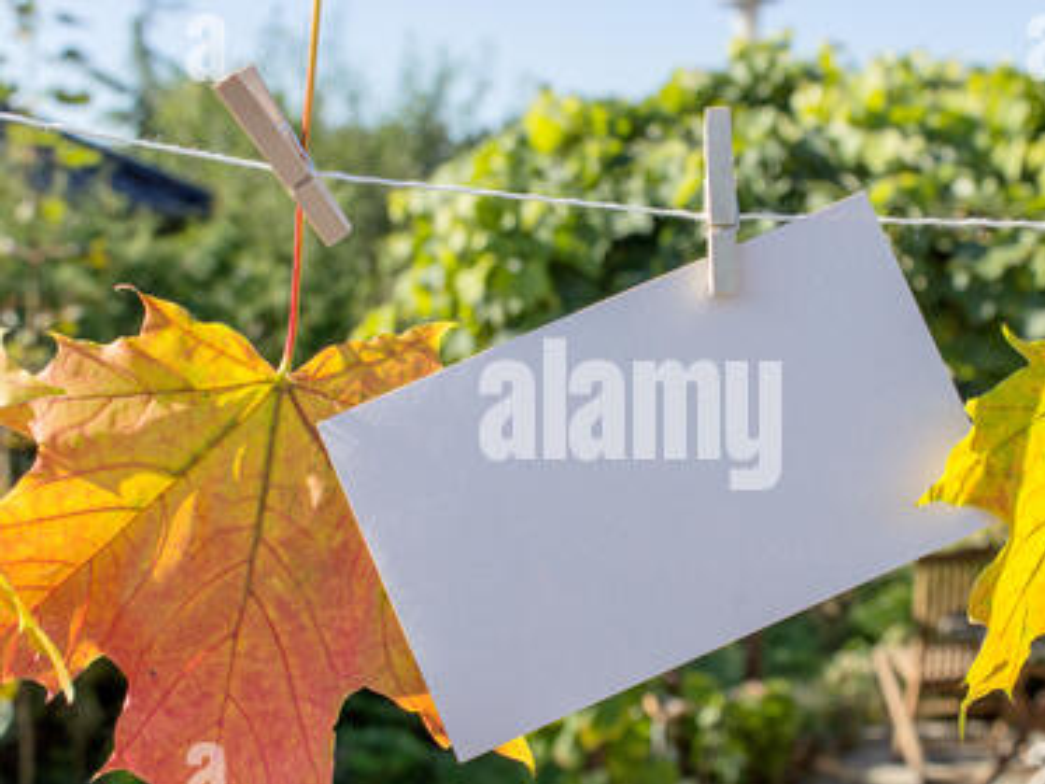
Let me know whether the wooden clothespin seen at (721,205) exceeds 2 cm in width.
no
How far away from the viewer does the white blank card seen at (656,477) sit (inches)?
About 21.7 in.
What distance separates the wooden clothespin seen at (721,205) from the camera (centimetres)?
Roughly 54.2 cm.
